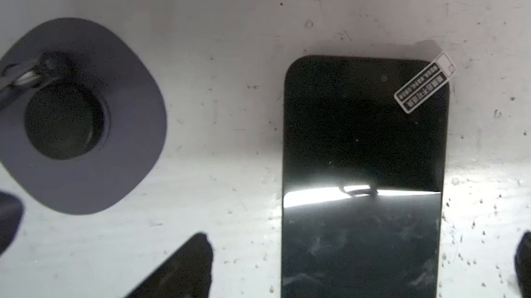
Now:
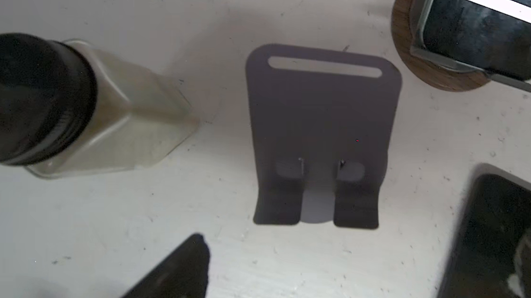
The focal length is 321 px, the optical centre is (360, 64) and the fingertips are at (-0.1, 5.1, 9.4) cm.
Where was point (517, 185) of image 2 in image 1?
[348, 58]
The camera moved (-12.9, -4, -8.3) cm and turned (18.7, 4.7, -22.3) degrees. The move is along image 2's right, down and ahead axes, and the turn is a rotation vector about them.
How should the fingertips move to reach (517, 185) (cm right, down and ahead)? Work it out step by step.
Match in image 1: (348, 58)
Lens distortion: small
Without the rotation = (348, 58) rotated by (-18.7, -4.7, 22.3) degrees = (303, 154)
Parallax in x = 303 - 517 = -214 px
Pixels from centre = 303 - 360 = -57 px
Depth = (focal length * move right - pixels from centre * move ahead) / parallax = (321 * (-12.9) - (-57) * (-8.3)) / (-214) = (-4140.9 - 473.1) / (-214) = -4614 / (-214) = 21.6 cm
Right of the camera ≈ 10.5 cm
Down from the camera ≈ 7.6 cm
Offset = (right, down, depth) - fingertips = (10.5, 7.6, 21.6) - (-0.1, 5.1, 9.4) = (10.6, 2.5, 12.2) cm
Is that point where the fingertips would close? no
